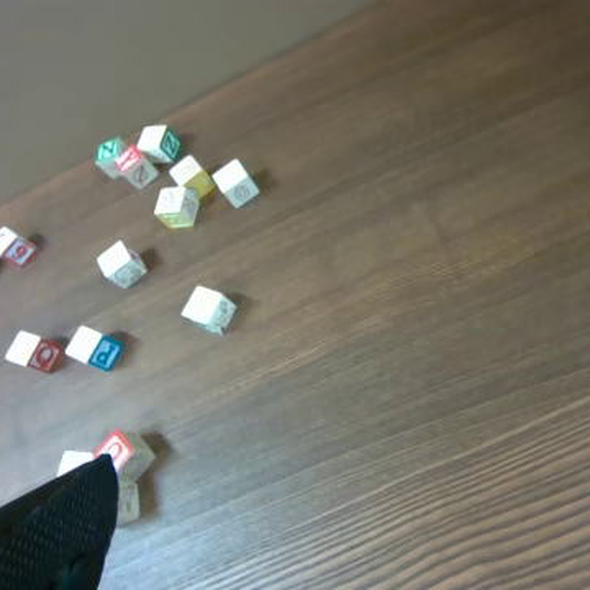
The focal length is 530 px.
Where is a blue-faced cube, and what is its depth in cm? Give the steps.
Location: (94, 349)
Edges: (73, 338), (117, 360)
Size in the image = √((117 − 73)² + (360 − 338)²) = 49 px
True size ≈ 4.3 cm
Depth = focal length × true size ÷ size in the image = 530 × 4.3 ÷ 49 = 46.5 cm
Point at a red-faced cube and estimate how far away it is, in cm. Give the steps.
Location: (33, 353)
Edges: (11, 344), (56, 360)
Size in the image = √((56 − 11)² + (360 − 344)²) = 48 px
True size ≈ 4.3 cm
Depth = focal length × true size ÷ size in the image = 530 × 4.3 ÷ 48 = 47.5 cm
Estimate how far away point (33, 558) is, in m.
0.07
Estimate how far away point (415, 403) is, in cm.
41.1
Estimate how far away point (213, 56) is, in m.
0.62
